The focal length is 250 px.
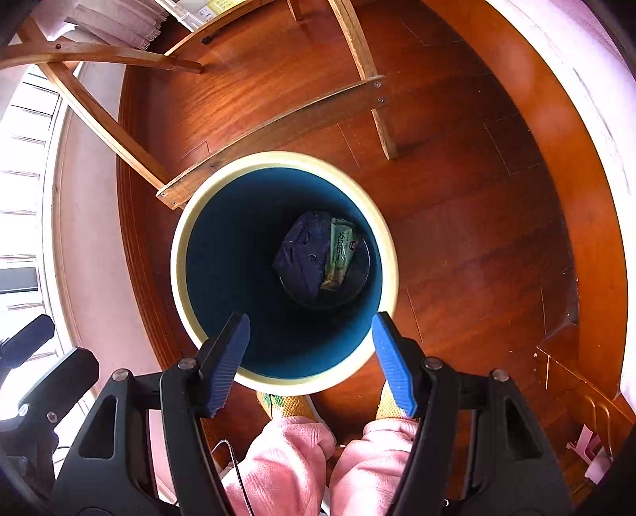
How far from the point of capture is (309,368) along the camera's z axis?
0.777 ft

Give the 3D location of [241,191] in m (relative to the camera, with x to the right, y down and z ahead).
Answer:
(-0.079, -0.064, 0.263)

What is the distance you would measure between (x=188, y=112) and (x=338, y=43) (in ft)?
1.439

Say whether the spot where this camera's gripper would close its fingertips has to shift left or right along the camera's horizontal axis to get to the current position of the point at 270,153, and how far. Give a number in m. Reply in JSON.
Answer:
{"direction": "left", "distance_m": 0.040}

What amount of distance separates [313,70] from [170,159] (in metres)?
0.432

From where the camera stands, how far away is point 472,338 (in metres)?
0.368

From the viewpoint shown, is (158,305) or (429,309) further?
(158,305)

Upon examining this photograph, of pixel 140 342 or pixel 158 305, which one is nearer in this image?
pixel 140 342

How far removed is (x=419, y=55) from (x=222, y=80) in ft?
1.655

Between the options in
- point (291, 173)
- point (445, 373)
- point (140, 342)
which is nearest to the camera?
point (445, 373)

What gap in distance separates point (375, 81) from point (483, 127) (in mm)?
278

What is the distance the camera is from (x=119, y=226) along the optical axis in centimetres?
48.9

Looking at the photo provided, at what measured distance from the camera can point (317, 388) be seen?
0.198m

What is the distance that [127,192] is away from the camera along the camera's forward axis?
534 millimetres

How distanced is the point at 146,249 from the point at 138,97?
2.012ft

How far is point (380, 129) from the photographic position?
13.62 inches

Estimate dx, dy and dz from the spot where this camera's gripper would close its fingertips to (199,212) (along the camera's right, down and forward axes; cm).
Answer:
(-12.2, -7.4, 11.2)

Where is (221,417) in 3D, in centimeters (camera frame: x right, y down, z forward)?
(-25.3, 47.5, 52.6)

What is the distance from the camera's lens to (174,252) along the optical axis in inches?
9.33

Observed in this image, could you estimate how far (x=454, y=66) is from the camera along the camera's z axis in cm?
36.0

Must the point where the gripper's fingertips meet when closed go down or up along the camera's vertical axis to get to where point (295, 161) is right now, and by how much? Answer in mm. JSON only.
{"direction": "up", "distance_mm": 113}

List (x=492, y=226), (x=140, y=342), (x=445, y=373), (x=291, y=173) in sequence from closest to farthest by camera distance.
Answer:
1. (x=445, y=373)
2. (x=291, y=173)
3. (x=492, y=226)
4. (x=140, y=342)

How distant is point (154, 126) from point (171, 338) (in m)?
0.636

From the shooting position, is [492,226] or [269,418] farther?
[269,418]

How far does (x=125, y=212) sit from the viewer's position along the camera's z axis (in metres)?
0.516

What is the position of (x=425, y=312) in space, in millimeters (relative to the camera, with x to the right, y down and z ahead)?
(204, 116, 395)

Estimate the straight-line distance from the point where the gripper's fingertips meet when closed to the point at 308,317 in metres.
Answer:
0.282
